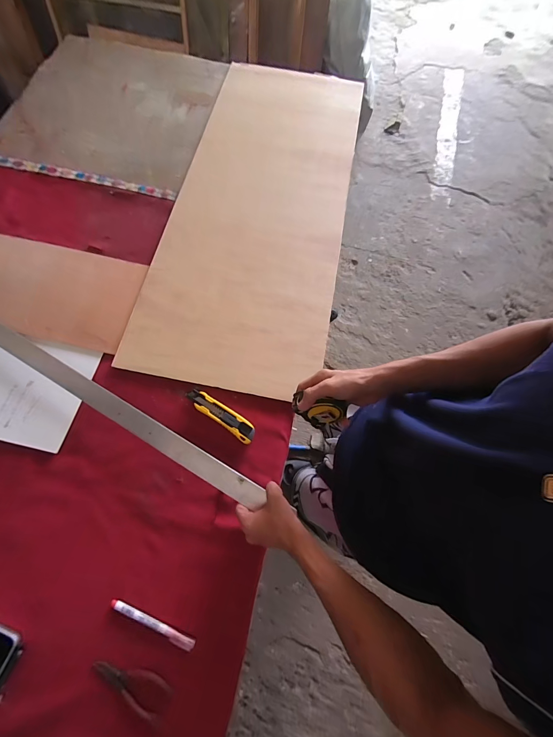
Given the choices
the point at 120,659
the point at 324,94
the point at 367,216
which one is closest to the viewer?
the point at 120,659

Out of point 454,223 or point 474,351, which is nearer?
point 474,351

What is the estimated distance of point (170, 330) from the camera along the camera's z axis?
62.5 centimetres

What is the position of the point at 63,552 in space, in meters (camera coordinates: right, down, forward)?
(-0.346, 0.300, 0.505)

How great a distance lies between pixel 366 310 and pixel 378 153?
1.139 m

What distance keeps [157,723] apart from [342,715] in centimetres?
101.7

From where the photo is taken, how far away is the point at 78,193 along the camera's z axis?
72.8 centimetres

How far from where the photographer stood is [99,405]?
55.5 cm

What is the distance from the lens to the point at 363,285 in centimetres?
164.3

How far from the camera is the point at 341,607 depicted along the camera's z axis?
0.366 metres

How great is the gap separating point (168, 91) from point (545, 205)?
2.202 metres

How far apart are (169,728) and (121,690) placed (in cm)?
8.3

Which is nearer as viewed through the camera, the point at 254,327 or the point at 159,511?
the point at 159,511

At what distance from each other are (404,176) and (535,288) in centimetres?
100.5

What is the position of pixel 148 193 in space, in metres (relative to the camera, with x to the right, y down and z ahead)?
(-0.308, -0.423, 0.751)

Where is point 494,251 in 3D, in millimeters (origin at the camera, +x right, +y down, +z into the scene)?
(1232, -661, 1757)

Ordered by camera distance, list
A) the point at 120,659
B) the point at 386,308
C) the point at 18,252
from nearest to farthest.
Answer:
the point at 120,659 → the point at 18,252 → the point at 386,308

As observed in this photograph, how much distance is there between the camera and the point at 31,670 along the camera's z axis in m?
0.450

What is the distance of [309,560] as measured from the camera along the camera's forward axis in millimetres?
418

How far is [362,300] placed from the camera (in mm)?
1613

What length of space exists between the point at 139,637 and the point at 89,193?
0.887m

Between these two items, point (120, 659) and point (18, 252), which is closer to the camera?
point (120, 659)

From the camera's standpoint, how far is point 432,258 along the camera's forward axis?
1718 mm
